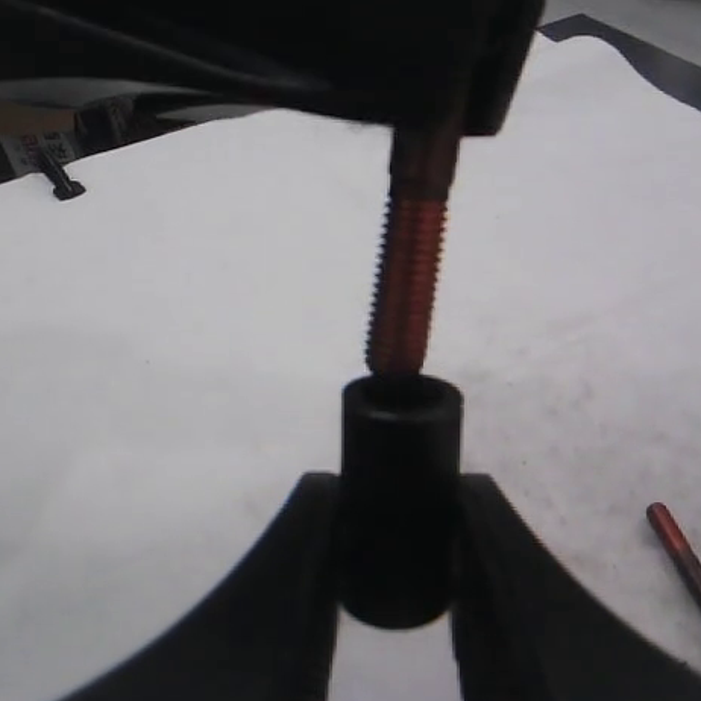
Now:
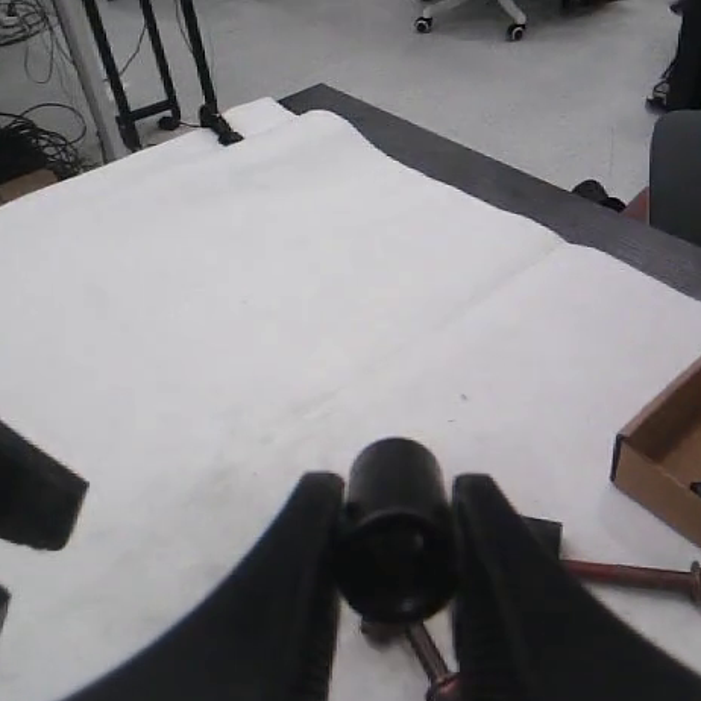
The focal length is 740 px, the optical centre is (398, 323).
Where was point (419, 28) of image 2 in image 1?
out of view
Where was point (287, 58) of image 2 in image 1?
hidden
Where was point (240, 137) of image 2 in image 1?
hidden
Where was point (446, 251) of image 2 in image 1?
out of view
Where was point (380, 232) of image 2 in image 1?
[648, 165]
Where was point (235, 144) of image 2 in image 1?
hidden
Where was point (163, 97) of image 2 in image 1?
hidden
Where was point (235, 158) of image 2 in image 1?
hidden
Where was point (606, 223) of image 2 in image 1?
out of view
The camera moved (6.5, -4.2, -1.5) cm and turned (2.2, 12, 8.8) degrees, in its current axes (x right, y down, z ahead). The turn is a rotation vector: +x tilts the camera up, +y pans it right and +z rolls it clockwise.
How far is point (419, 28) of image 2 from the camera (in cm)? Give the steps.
Same point in image 1: out of view, so can't triangulate
Depth ≈ 286.5 cm
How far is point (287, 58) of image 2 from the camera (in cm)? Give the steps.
Same point in image 1: hidden, so can't triangulate
Depth ≈ 271.6 cm
